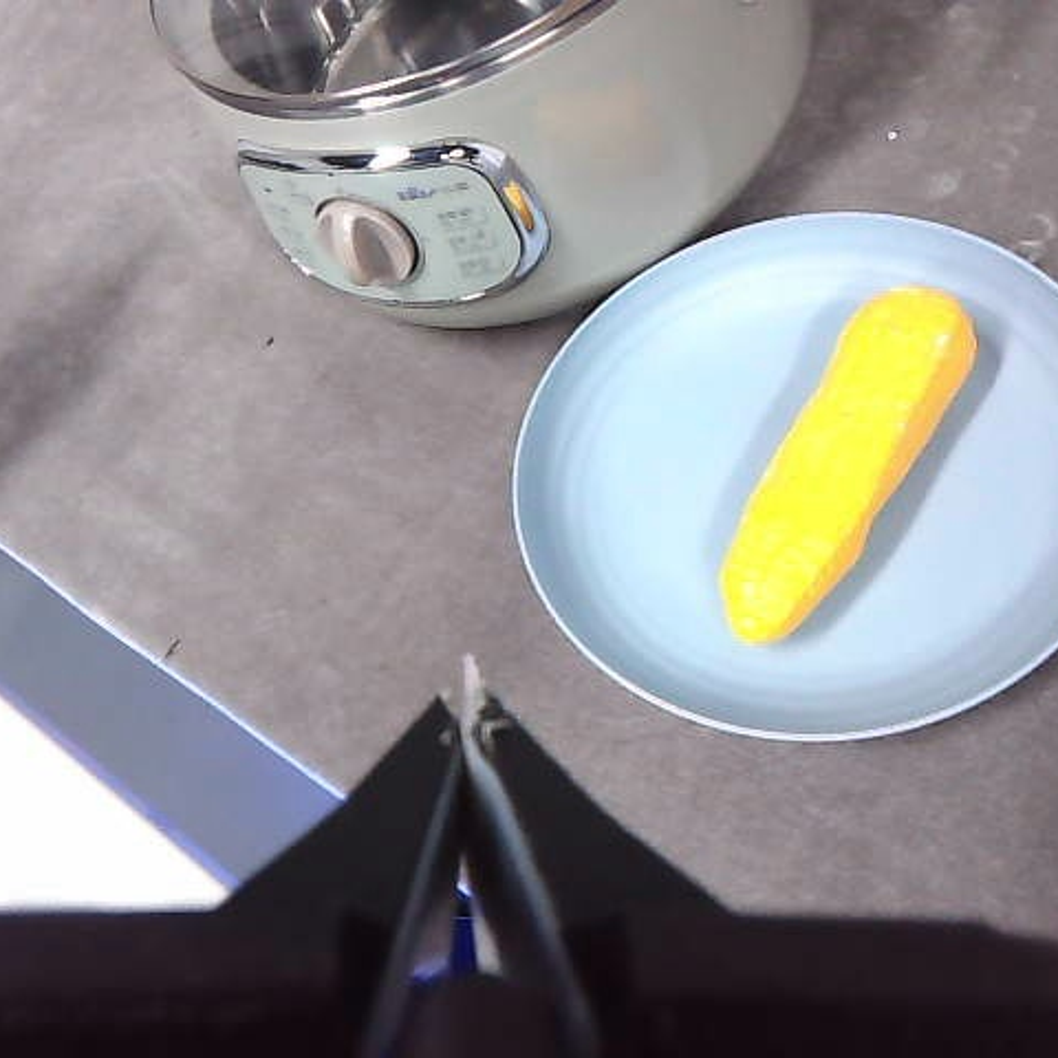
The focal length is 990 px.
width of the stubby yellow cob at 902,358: 36 millimeters
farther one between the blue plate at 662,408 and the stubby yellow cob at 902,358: the blue plate
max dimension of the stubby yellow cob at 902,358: 130 millimeters
